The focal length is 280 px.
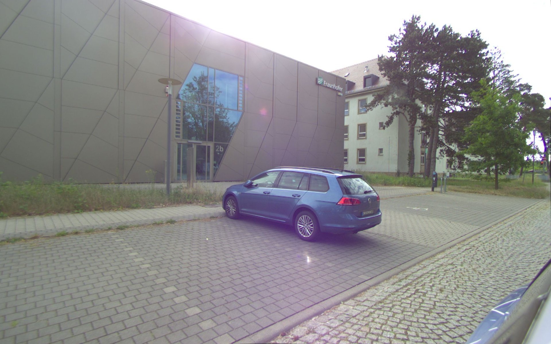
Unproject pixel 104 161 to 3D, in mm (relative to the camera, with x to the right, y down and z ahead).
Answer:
(-8690, -341, 14838)

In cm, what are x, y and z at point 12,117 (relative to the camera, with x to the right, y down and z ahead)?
(-1139, -215, 1252)

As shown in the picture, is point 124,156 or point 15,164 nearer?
point 15,164

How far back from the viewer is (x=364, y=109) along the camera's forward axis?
133ft

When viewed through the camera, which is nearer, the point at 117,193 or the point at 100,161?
the point at 117,193

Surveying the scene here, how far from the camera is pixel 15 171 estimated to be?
41.3 ft

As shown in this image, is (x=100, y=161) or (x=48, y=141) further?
(x=100, y=161)

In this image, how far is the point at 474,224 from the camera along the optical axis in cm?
832

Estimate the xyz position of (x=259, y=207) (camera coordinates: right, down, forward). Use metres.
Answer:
(-0.31, 0.91, 7.00)

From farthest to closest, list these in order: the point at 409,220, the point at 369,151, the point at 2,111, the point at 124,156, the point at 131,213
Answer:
the point at 369,151 → the point at 124,156 → the point at 2,111 → the point at 409,220 → the point at 131,213

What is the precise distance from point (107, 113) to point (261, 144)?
34.1 ft

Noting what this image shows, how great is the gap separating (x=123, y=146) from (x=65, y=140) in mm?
2551

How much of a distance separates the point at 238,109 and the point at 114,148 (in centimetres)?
847

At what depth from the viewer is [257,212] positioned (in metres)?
7.05

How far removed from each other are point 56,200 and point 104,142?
26.1 feet

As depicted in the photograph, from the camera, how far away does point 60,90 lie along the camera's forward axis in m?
13.6

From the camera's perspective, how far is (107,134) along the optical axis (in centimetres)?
1490

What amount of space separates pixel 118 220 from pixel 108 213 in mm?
1107

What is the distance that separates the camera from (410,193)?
16176mm

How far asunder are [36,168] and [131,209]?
8.21 m

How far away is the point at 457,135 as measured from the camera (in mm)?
27997

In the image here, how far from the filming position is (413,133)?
3970 cm

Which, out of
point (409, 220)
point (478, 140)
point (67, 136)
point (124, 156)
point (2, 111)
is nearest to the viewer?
point (409, 220)
